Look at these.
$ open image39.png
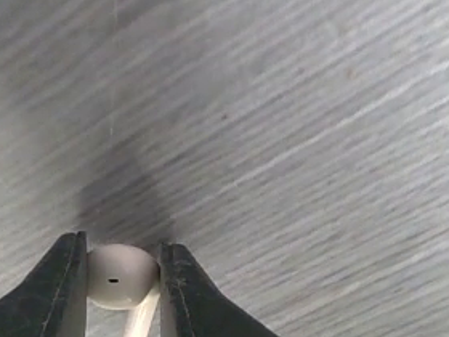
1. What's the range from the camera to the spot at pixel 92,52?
Roughly 13.4 centimeters.
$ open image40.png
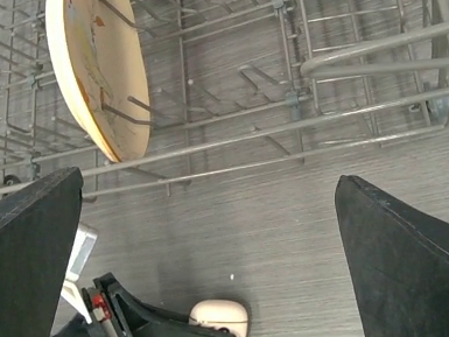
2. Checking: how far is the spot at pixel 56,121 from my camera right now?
Estimated at 52.1 centimeters.
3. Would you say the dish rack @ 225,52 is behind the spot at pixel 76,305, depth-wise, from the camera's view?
yes
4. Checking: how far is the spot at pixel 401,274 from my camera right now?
Approximately 10.2 centimeters.
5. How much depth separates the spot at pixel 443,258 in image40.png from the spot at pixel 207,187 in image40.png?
38.1 centimeters farther.
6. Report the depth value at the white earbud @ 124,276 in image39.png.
Estimated at 14.4 centimeters.
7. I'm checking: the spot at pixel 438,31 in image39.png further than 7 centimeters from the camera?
yes
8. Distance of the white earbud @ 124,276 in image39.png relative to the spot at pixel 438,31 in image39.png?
Around 8.5 centimeters.
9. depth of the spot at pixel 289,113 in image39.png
14.2 centimeters.
